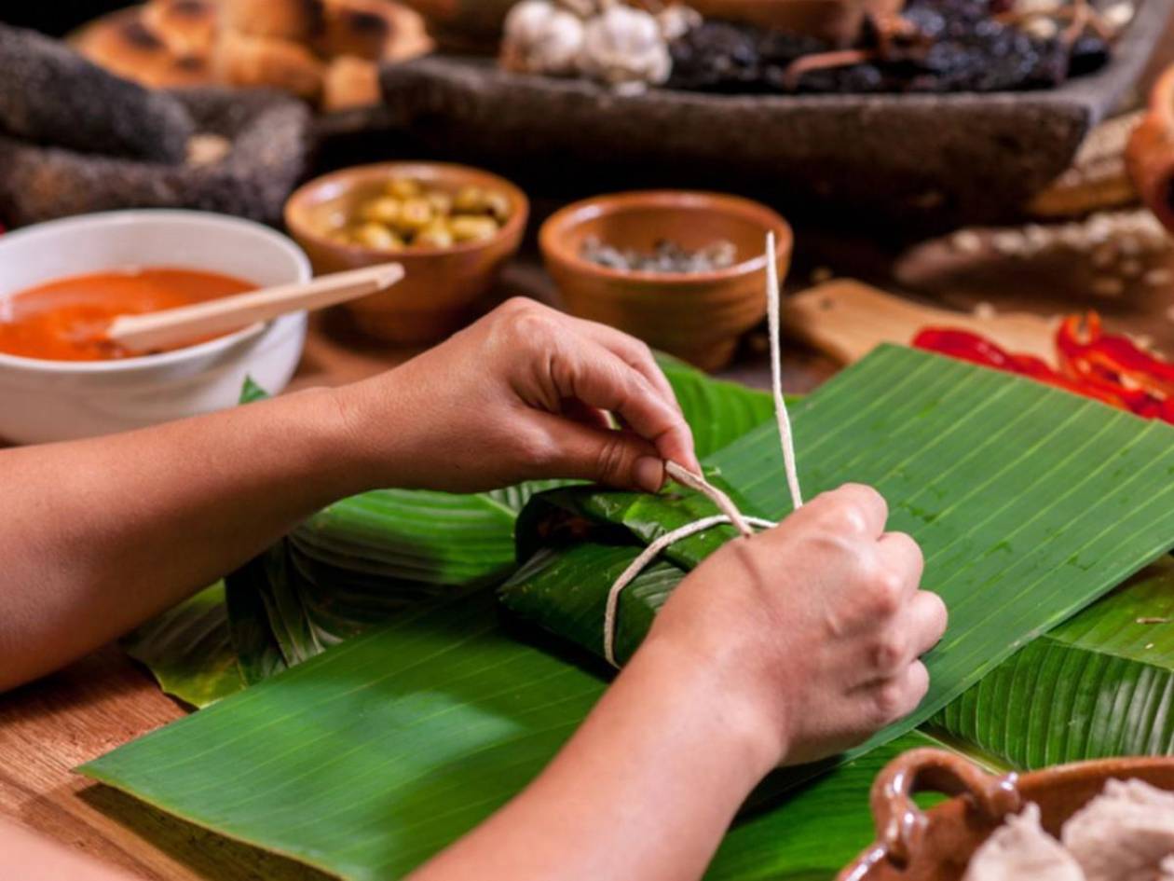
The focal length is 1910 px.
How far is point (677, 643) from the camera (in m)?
0.78
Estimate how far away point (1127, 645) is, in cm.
86.8
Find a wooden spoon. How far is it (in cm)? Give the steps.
Pixel: (247, 308)
Opposite edges: (108, 338), (402, 272)
Span in the image = √((402 - 108)² + (338 - 272)²) = 301 px
Actual span ≈ 16.8 cm
Depth = focal length × actual span / span in the image = 1910 × 16.8 / 301 = 106.6 cm
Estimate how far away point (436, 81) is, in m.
1.31
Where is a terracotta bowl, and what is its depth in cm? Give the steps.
Pixel: (668, 296)
Opposite edges: (541, 247), (781, 277)
Span in the image = √((781 - 541)² + (277 - 247)²) = 242 px
Actual span ≈ 14.7 cm
Depth = focal length × actual span / span in the image = 1910 × 14.7 / 242 = 116.0 cm
